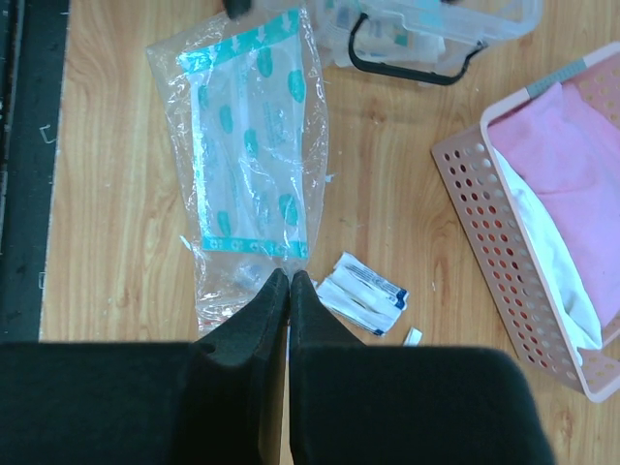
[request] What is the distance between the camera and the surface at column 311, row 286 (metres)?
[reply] 0.13 metres
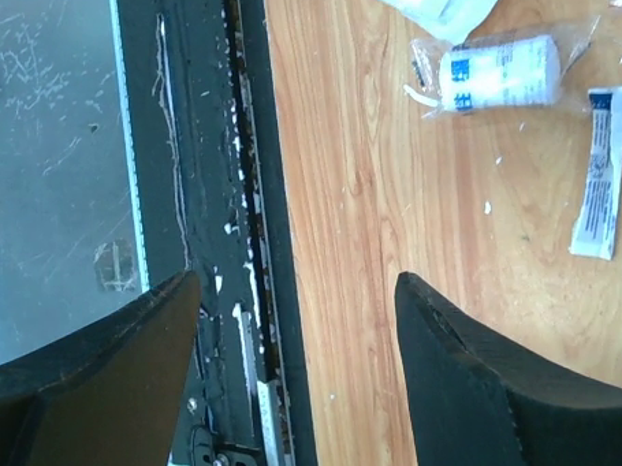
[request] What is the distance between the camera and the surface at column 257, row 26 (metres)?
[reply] 0.38 metres
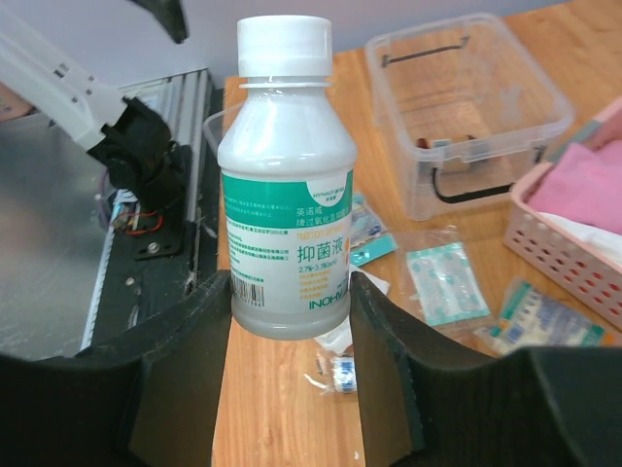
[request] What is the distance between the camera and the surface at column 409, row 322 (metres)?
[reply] 0.09 metres
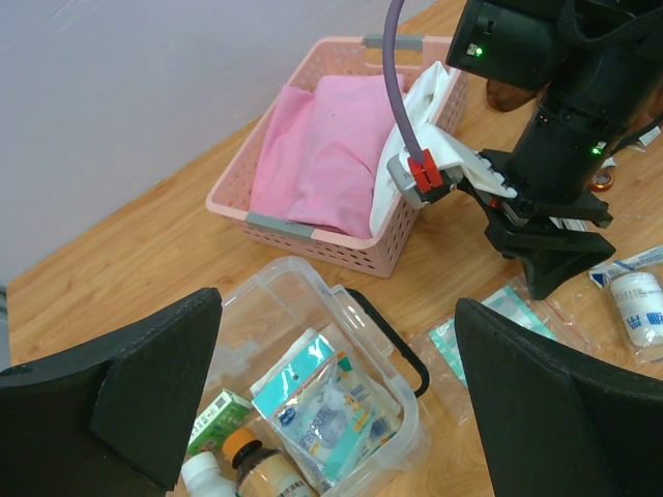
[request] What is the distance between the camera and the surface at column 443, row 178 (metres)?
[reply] 0.27 metres
